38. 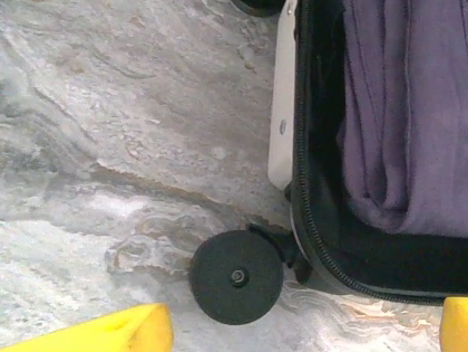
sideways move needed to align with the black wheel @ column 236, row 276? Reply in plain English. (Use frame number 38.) To line the gripper up with the black wheel @ column 236, row 276, it needs to move 4.1 centimetres left.
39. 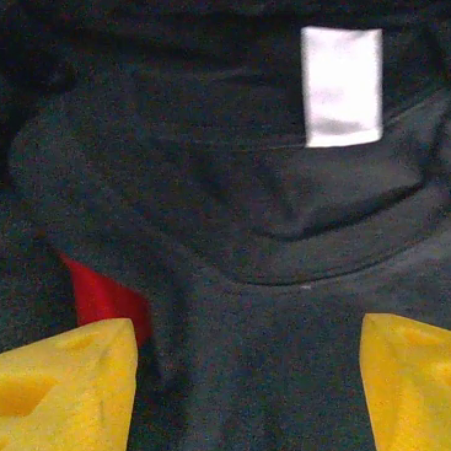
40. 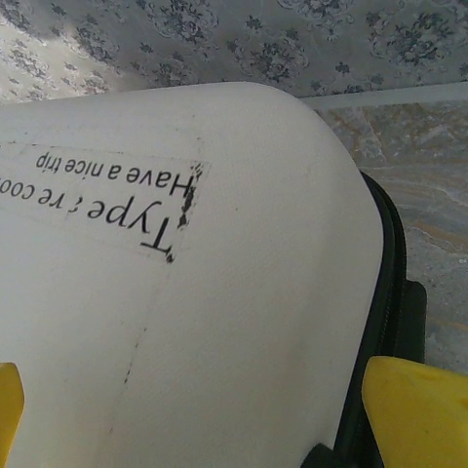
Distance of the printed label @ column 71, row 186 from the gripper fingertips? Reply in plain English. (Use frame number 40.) The straight-line distance between the gripper tips and the printed label @ column 71, row 186 is 8.4 centimetres.
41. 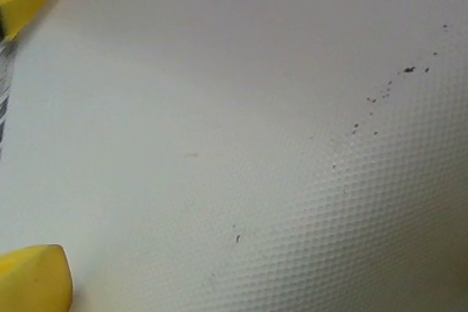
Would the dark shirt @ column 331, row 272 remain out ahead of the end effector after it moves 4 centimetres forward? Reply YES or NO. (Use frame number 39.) YES
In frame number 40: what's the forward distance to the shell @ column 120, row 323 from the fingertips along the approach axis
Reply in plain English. The gripper's remaining advance to be level with the shell @ column 120, row 323 is 1.7 centimetres.
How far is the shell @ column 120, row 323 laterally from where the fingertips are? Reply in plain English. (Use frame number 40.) For the fingers to line up with the shell @ column 120, row 323, the hand should shift 2.0 centimetres left.
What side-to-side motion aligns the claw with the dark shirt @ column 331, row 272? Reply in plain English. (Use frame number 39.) The lateral offset of the dark shirt @ column 331, row 272 from the gripper fingertips is 3.5 centimetres right.
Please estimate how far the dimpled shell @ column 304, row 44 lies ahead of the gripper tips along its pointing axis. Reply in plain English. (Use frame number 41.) Moving straight along its axis, the tool tip reaches the level of the dimpled shell @ column 304, row 44 after 2.8 centimetres.
